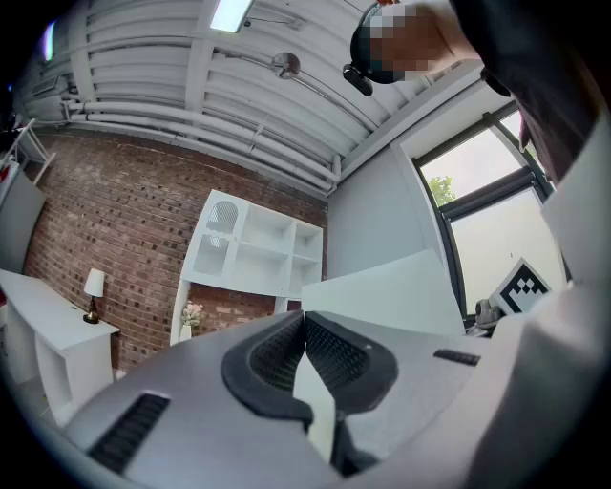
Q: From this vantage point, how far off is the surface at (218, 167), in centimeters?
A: Around 137.5 centimeters
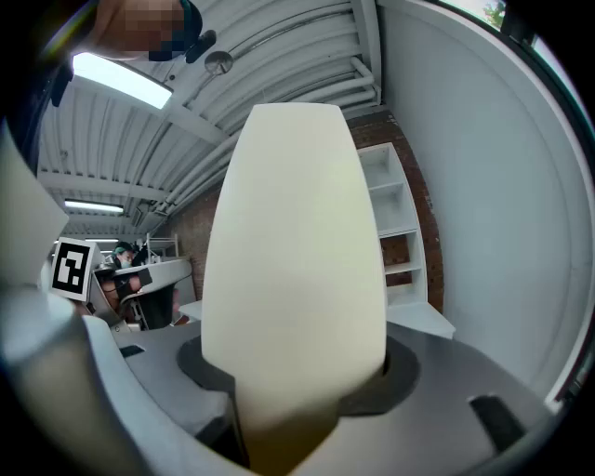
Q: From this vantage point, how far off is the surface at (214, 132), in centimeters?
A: Around 133.8 centimeters
